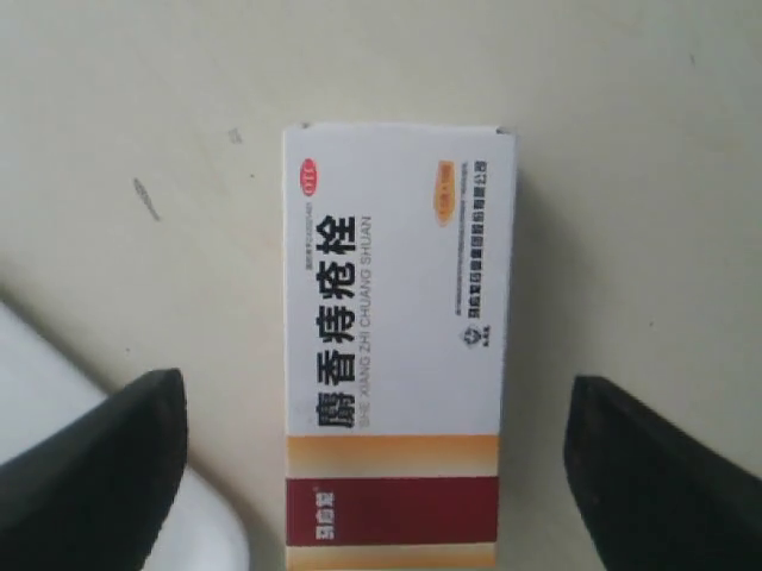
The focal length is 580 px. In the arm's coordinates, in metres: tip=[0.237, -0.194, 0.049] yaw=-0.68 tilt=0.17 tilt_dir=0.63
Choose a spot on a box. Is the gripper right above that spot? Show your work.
Box: pixel (398, 211)
Going straight down, the gripper lands at: (379, 358)
Offset right in the picture ≈ 0.005 m
Offset up in the picture ≈ 0.039 m
Picture right, in the arm's axes = (cos(yaw), sin(yaw)) = (cos(-0.68), sin(-0.68)) = (0.778, -0.629)
Picture up, in the arm's axes = (-sin(yaw), cos(yaw)) = (0.629, 0.778)
Move = offset right × picture right + offset up × picture up = 0.005 × (0.778, -0.629) + 0.039 × (0.629, 0.778) = (0.028, 0.027) m
Target = tip + move = (0.237, -0.194) + (0.028, 0.027) = (0.265, -0.167) m
Length of the move = √(0.028² + 0.027²) = 0.039 m
Lined up (within 0.02 m)? 0.039 ≥ 0.02, so no
